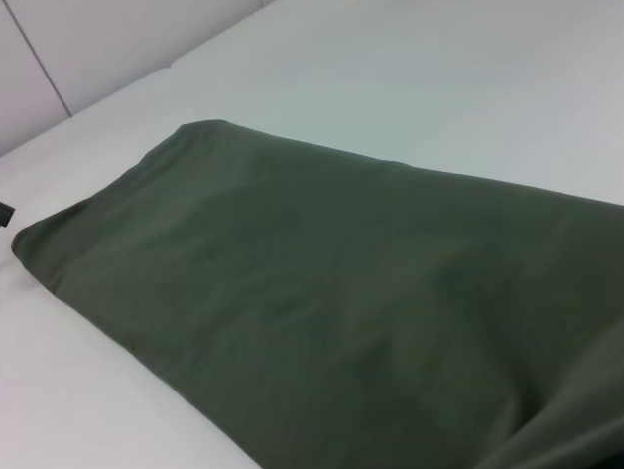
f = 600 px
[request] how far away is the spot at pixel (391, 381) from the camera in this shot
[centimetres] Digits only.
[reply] 30.2
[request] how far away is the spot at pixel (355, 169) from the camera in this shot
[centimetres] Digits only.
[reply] 48.5
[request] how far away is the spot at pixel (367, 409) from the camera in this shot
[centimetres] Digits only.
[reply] 29.3
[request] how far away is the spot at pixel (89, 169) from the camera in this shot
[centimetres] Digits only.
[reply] 68.8
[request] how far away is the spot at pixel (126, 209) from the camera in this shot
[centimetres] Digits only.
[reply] 56.2
